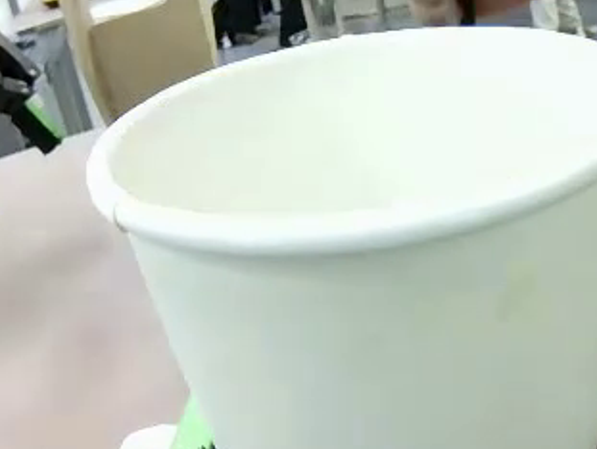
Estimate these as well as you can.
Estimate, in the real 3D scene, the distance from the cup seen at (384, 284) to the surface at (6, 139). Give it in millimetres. 2537
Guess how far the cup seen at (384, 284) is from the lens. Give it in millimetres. 73
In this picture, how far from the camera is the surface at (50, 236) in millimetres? 596
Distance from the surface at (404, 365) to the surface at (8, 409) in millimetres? 382
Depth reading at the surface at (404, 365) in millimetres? 78
